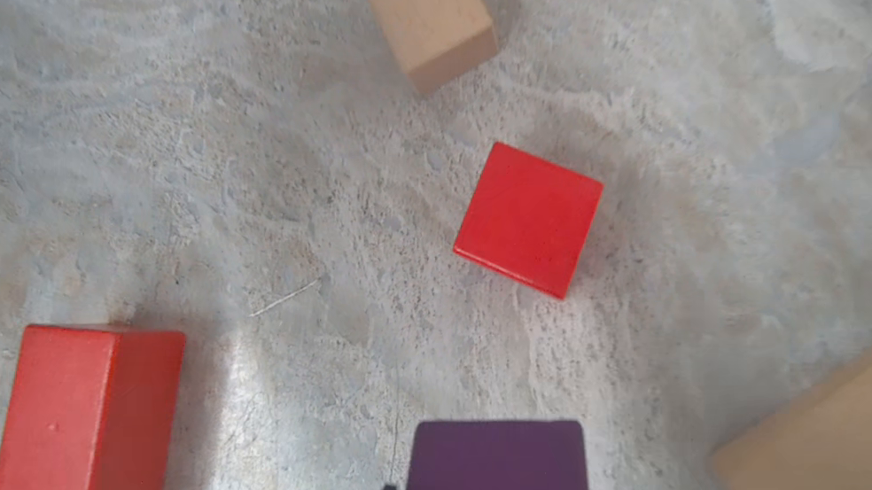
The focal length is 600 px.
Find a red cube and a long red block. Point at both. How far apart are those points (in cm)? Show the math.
Red cube: at (534, 201), depth ≈ 15.0 cm
Long red block: at (80, 470), depth ≈ 15.1 cm
Difference in the image plane ≈ 13.1 cm
Depth difference = 15.1 − 15.0 = 0.1 cm
Straight-line distance = √(difference in the image plane² + depth difference²) = √(13.1² + 0.1²) = 13.1 cm
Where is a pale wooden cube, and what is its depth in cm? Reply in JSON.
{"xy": [434, 20], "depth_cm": 17.2}
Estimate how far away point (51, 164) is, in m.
0.203
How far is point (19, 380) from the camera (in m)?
0.157
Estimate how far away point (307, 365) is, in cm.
17.8
